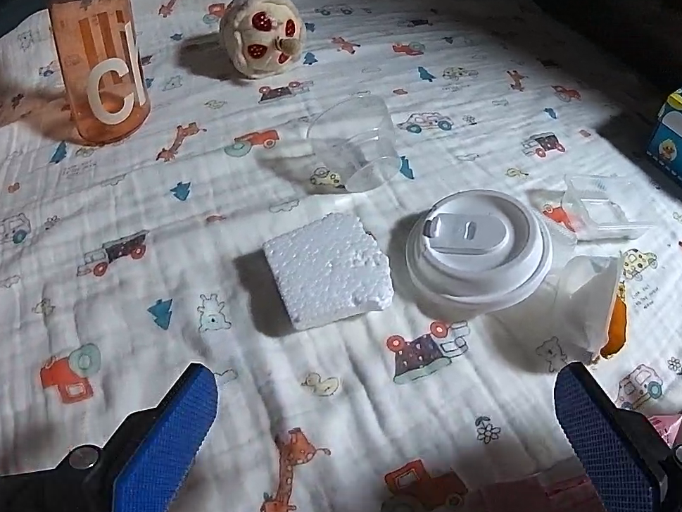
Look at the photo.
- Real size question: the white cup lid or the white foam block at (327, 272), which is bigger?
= white cup lid
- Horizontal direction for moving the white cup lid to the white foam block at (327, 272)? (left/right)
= left
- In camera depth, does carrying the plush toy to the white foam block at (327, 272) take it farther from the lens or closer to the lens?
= closer
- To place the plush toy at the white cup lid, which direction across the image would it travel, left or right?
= right
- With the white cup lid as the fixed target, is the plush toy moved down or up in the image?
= down
